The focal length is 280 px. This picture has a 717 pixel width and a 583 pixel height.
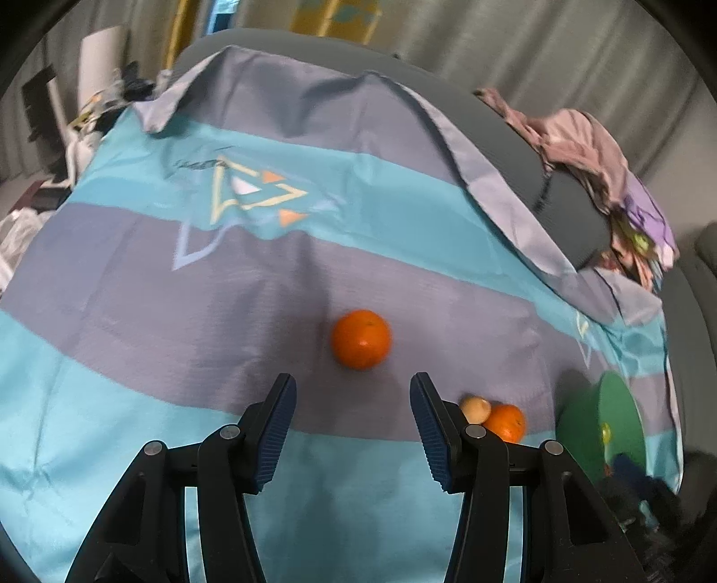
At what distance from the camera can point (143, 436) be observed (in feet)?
0.419

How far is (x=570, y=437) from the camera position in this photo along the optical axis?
0.195 meters

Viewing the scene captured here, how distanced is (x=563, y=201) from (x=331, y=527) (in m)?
0.659

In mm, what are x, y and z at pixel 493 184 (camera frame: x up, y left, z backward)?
(207, -231, -394)

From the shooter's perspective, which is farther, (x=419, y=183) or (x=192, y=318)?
(x=419, y=183)

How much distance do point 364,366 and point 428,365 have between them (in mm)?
70

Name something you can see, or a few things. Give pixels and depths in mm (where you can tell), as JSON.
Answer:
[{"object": "small tan fruit", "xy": [476, 409], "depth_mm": 208}, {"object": "green bowl", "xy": [596, 422]}, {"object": "lone orange", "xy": [361, 340], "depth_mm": 192}]

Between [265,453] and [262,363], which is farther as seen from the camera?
[262,363]

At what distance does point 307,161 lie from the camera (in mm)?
363

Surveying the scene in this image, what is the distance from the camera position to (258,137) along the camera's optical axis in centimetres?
36.4

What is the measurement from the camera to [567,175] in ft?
1.376

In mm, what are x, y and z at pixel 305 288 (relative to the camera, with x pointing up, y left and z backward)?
(15, 41, -216)

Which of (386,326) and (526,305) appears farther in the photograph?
(526,305)

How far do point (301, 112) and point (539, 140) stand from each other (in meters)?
0.465

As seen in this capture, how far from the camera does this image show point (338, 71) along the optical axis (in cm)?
29.6

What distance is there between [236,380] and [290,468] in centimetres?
6.8

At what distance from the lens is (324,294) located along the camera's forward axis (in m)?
0.232

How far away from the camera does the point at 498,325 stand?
0.277 meters
